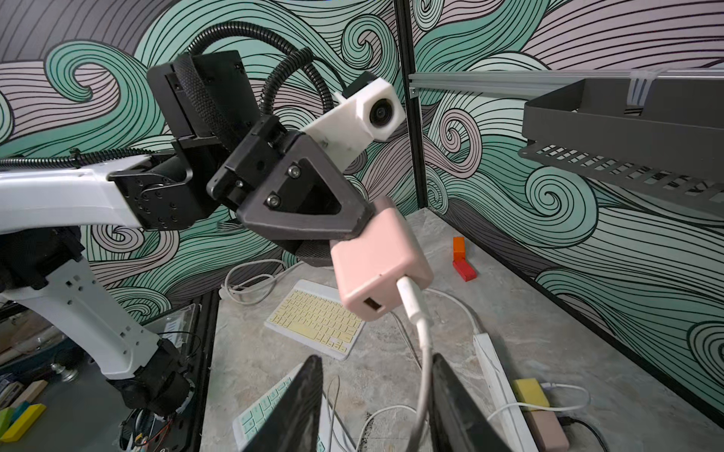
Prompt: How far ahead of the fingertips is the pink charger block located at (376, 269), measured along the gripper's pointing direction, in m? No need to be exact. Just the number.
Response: 0.03

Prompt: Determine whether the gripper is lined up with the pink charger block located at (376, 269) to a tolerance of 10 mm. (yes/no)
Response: No

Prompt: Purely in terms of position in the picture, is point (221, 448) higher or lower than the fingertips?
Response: Lower

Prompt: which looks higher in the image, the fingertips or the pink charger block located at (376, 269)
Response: The pink charger block located at (376, 269)

